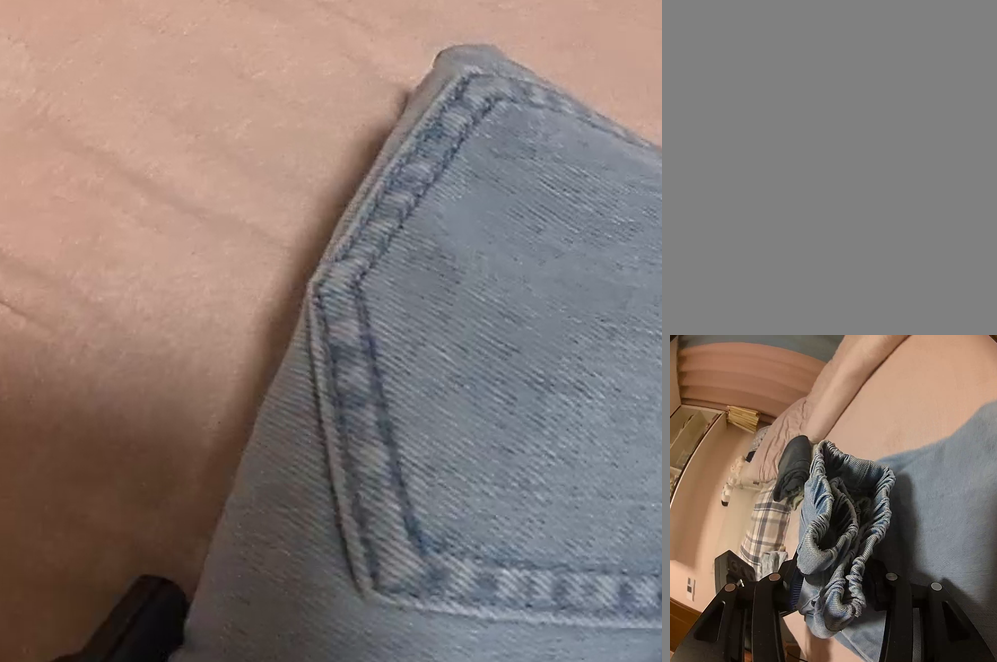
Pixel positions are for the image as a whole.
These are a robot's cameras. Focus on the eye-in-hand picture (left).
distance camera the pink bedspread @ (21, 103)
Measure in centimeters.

13 centimeters

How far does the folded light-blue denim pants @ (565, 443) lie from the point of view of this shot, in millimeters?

111 millimeters

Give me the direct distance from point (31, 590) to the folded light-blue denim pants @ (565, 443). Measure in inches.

4 inches

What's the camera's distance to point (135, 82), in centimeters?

14 centimeters

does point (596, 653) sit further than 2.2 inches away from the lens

yes

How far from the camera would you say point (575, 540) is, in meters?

0.11 meters

